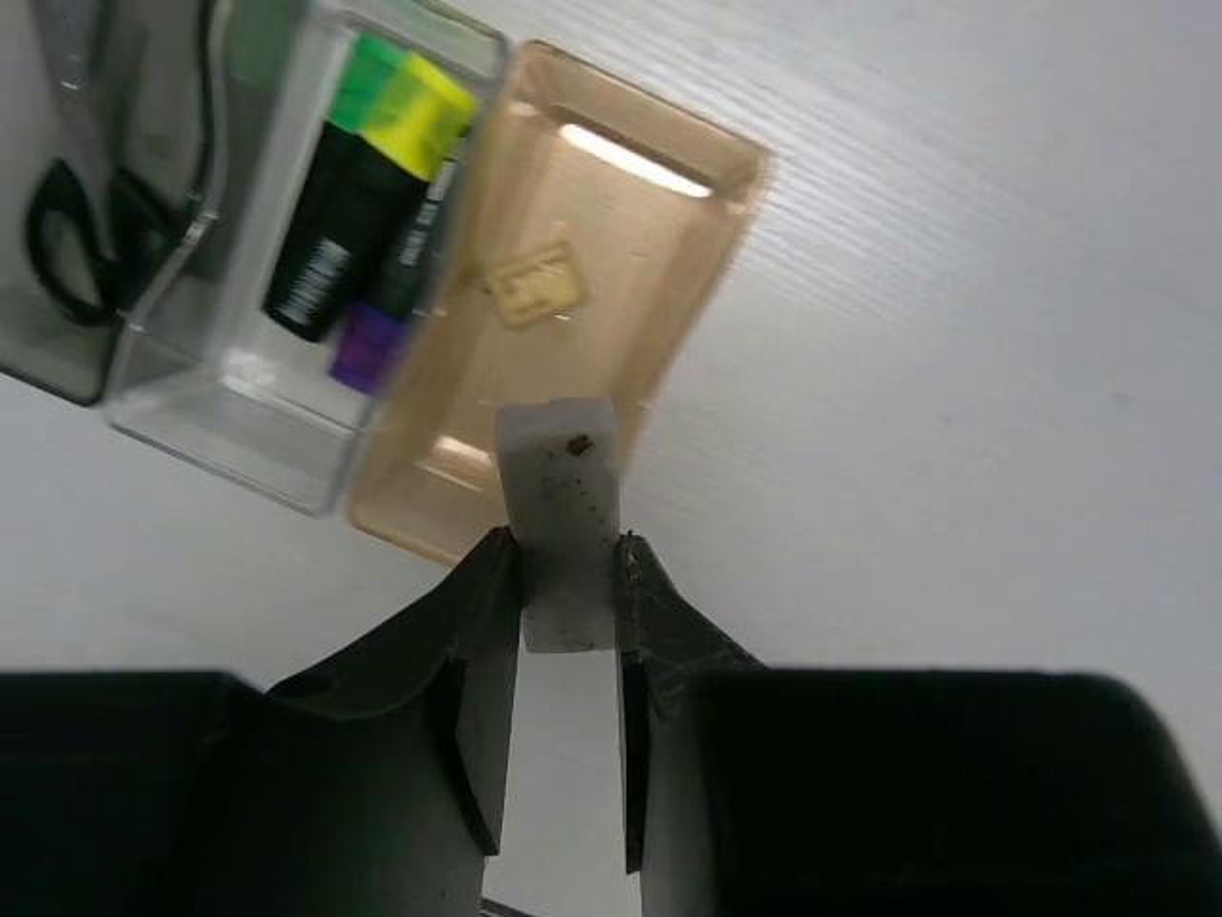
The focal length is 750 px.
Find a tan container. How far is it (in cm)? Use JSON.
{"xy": [608, 201], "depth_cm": 28.0}
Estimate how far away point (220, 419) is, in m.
0.294
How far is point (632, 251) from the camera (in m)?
0.285
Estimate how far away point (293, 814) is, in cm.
5.0
